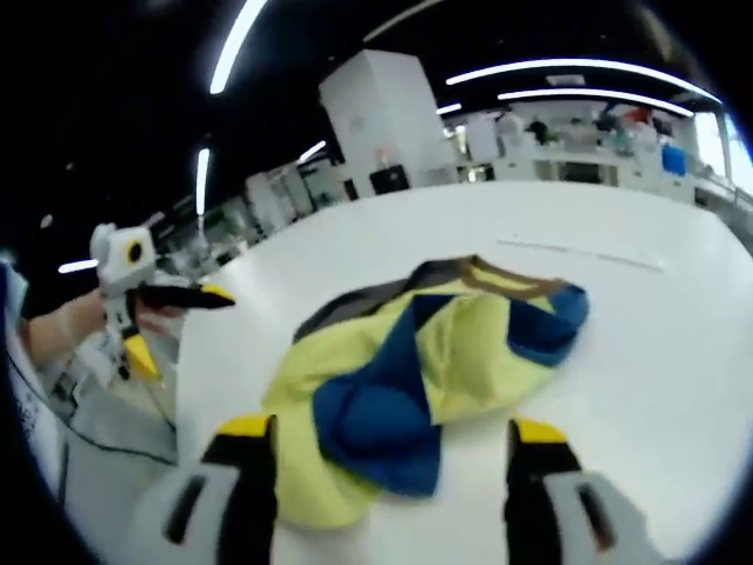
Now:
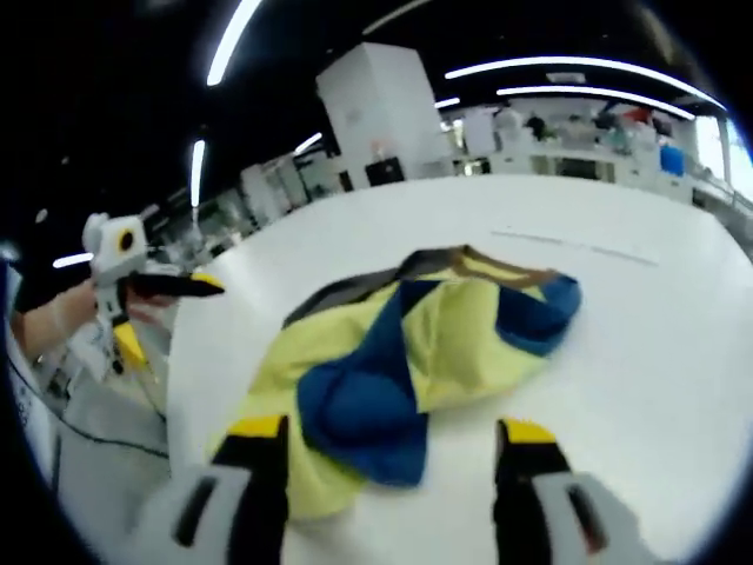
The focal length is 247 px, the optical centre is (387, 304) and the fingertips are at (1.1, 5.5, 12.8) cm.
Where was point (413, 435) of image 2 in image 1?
[428, 447]
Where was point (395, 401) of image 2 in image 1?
[410, 415]
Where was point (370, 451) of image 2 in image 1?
[384, 463]
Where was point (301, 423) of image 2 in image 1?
[317, 436]
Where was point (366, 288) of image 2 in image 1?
[376, 300]
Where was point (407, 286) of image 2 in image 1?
[420, 301]
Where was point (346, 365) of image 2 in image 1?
[359, 378]
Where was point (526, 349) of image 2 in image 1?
[535, 360]
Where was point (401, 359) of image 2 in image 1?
[416, 373]
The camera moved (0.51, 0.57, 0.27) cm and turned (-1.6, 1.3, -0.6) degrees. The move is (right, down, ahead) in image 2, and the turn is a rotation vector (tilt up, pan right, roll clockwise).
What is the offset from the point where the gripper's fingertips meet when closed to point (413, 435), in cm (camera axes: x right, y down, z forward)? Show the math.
Match in image 1: (428, 447)
Lens distortion: too large to triangulate
Depth by eye ≈ 14.3 cm
Right of the camera ≈ 1.7 cm
Down from the camera ≈ 8.5 cm
From the fingertips = (right, down, depth) - fingertips = (1.7, 8.5, 14.3) - (1.1, 5.5, 12.8) = (0.6, 3.0, 1.5) cm
Is that point where the fingertips would close? no
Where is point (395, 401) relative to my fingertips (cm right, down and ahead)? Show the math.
Match in image 1: (410, 415)
Lens distortion: small
Corrected for the turn = (410, 415) rotated by (1.6, -1.3, 0.6) degrees = (403, 407)
Parallax in x = 403 - 395 = 8 px, too small to triangulate
Depth by eye ≈ 14.6 cm
Right of the camera ≈ 0.5 cm
Down from the camera ≈ 6.1 cm
From the fingertips = (right, down, depth) - fingertips = (0.5, 6.1, 14.6) - (1.1, 5.5, 12.8) = (-0.6, 0.6, 1.8) cm
Is that point where the fingertips would close? no
